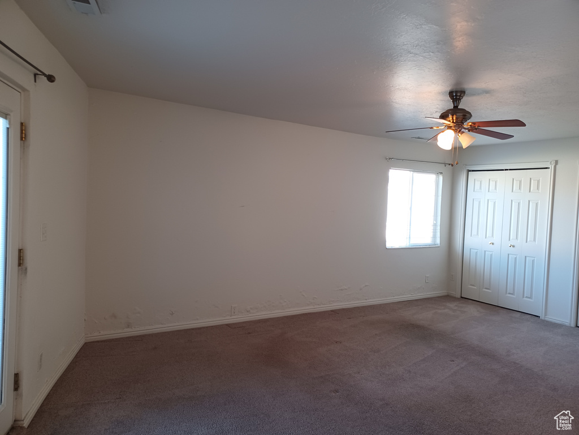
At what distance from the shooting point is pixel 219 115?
13.2 ft

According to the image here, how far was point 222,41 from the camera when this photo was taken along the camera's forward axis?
2258 mm

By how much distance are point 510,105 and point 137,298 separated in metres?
4.17

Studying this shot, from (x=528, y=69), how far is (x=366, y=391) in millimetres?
2664

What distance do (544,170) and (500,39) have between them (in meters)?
3.68

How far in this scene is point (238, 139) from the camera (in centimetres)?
414

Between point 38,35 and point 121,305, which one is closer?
point 38,35

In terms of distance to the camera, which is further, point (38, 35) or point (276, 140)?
point (276, 140)

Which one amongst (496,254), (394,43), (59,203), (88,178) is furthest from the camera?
(496,254)

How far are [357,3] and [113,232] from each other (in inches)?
118

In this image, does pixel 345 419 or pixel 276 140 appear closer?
pixel 345 419

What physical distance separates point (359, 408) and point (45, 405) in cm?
217

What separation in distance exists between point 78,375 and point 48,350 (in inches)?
15.4

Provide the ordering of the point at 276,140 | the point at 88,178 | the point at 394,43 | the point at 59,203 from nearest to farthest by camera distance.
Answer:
the point at 394,43
the point at 59,203
the point at 88,178
the point at 276,140

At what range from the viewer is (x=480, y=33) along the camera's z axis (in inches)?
79.5

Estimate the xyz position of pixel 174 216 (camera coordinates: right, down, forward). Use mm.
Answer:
(-1240, -9, 3822)

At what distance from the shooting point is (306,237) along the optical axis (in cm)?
469

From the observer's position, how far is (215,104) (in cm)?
377

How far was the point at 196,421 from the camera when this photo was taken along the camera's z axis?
2.33 metres

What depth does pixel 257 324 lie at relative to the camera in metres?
4.18

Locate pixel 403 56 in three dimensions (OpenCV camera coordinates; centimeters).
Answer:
(78, -109, 240)

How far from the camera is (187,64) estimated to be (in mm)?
2674

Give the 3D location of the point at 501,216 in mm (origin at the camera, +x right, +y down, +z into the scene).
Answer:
(3221, -13, 5379)
